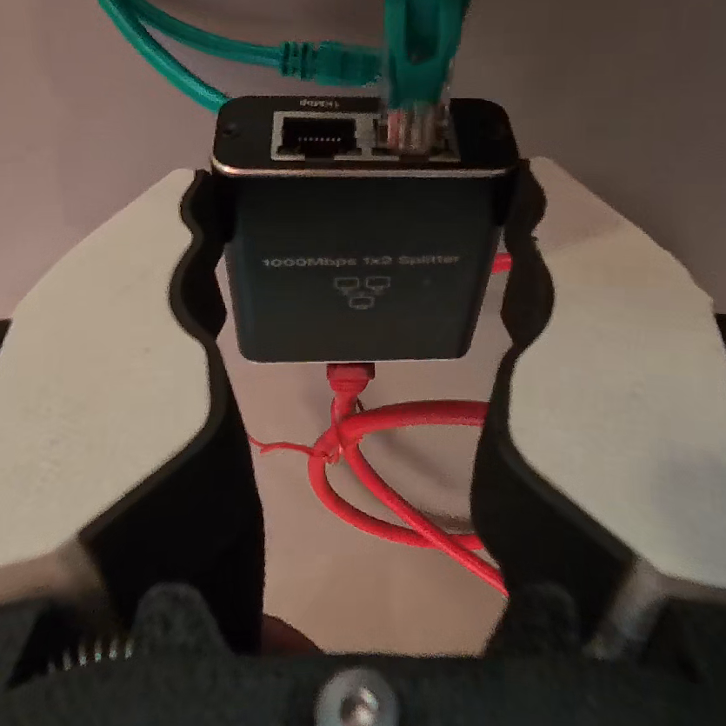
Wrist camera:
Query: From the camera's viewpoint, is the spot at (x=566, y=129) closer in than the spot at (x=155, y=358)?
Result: No.
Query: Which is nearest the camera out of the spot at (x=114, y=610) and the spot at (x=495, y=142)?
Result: The spot at (x=114, y=610), I think.
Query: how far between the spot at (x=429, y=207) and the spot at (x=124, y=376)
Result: ~2.4 inches
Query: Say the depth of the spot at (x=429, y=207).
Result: Around 4.7 inches.
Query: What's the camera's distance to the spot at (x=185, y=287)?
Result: Looks like 3.8 inches.
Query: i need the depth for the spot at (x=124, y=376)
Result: 3.2 inches from the camera.
